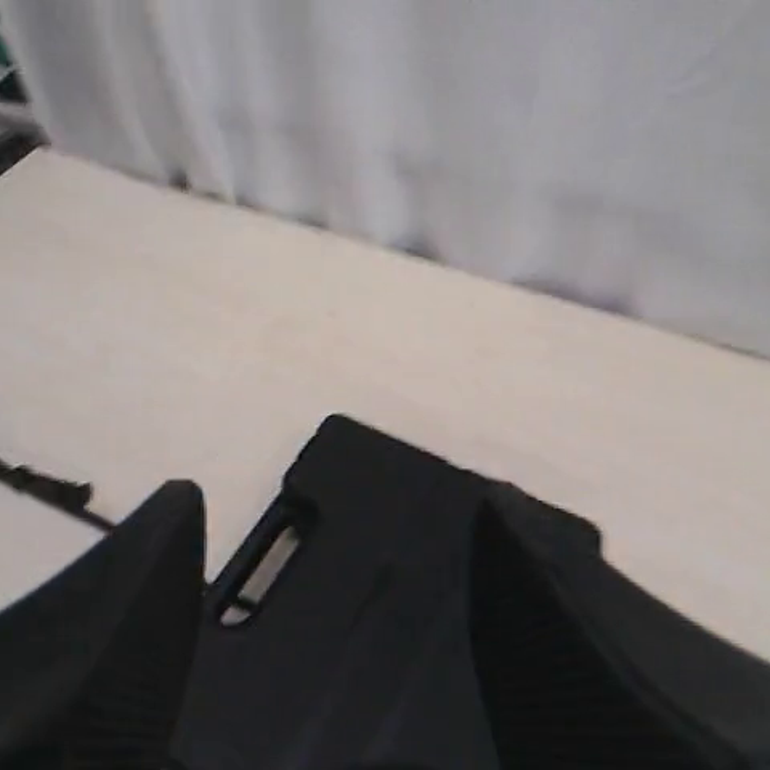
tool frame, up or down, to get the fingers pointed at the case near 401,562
down

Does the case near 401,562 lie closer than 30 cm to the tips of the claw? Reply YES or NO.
NO

